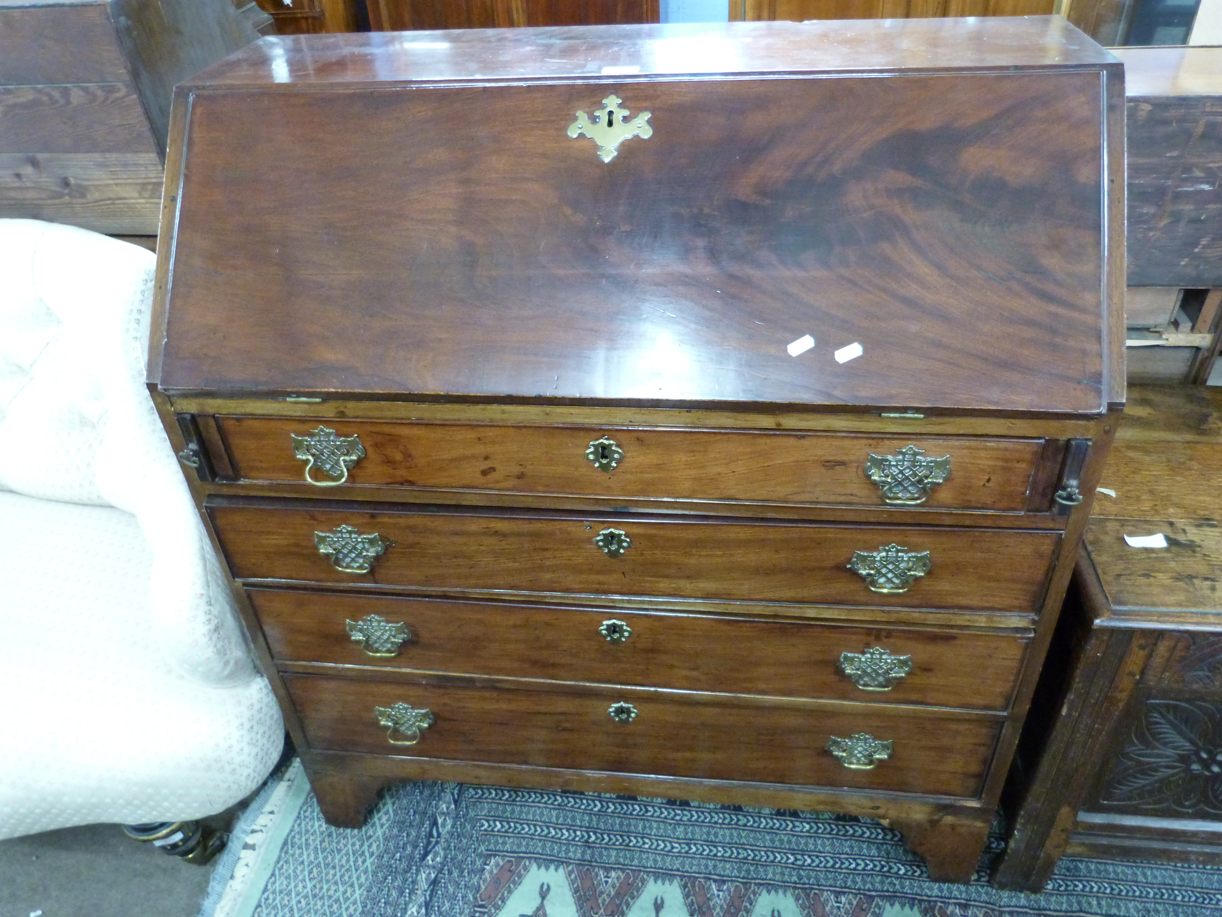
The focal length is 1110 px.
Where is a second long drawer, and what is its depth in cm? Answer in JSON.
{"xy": [636, 554], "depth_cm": 124.1}
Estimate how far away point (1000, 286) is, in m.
1.094
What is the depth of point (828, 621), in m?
1.264
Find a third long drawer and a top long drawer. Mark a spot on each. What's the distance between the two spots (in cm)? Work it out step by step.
Third long drawer: pixel (644, 651), depth ≈ 133.2 cm
Top long drawer: pixel (638, 465), depth ≈ 116.1 cm
Difference across the image ≈ 22.3 cm
Depth difference = 133.2 − 116.1 = 17.1 cm
Straight-line distance = √(difference across the image² + depth difference²) = √(22.3² + 17.1²) = 28.1 cm
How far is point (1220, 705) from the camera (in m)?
1.296
